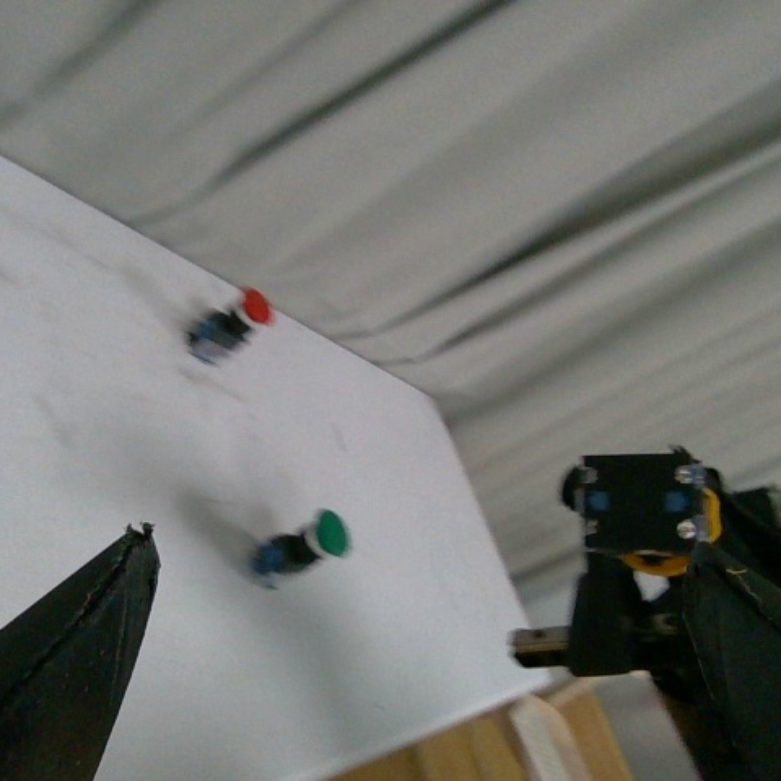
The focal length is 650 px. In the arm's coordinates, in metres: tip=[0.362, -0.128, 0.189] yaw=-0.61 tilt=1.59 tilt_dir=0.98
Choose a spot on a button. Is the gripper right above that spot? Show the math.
Button: at (329, 534)
Where the gripper would land: left of the image
Error right in the image ~ 0.179 m
Error up in the image ~ 0.299 m
Image right, in the arm's axes = (cos(yaw), sin(yaw)) = (cos(-0.61), sin(-0.61)) = (0.820, -0.573)
Image up, in the arm's axes = (-sin(yaw), cos(yaw)) = (0.573, 0.820)
Move = error right * image right + error up * image up = 0.179 * (0.820, -0.573) + 0.299 * (0.573, 0.820) = (0.318, 0.143) m
Target = tip + move = (0.362, -0.128) + (0.318, 0.143) = (0.680, 0.015) m
Length of the move = sqrt(0.318**2 + 0.143**2) = 0.349 m
Lined up (within 0.02 m)? 0.349 >= 0.02, so no
